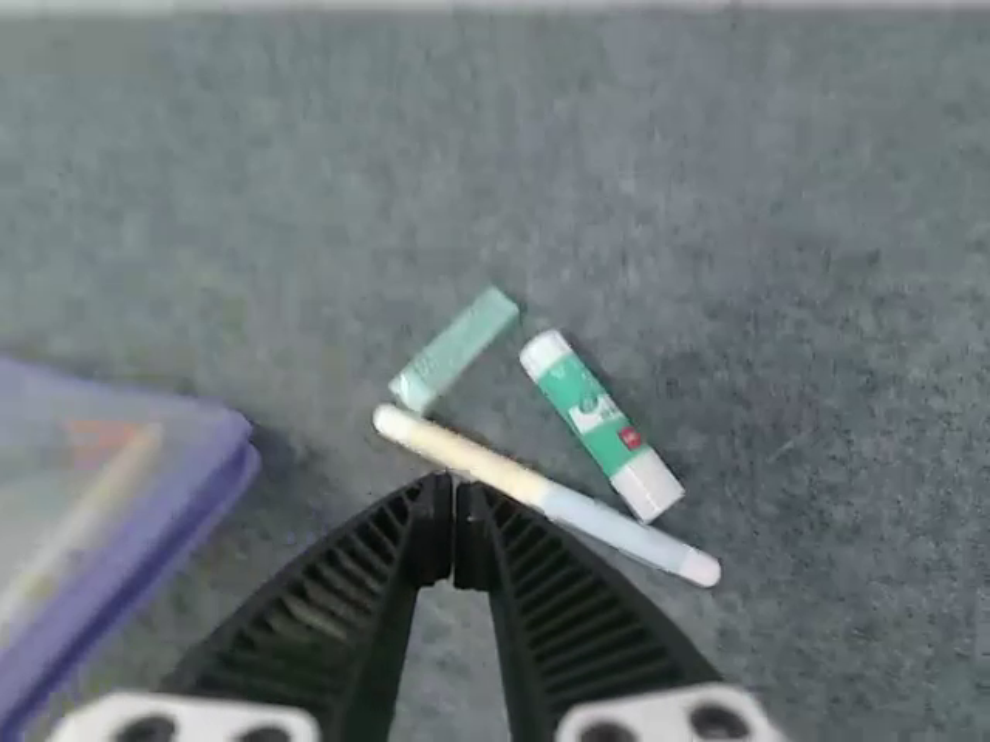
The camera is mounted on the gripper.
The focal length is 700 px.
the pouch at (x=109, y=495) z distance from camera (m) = 0.276
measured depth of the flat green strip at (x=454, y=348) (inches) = 11.8
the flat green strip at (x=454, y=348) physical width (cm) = 1.9
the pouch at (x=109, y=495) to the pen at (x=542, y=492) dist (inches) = 6.7
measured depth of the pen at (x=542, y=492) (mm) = 272
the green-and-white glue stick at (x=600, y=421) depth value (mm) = 272
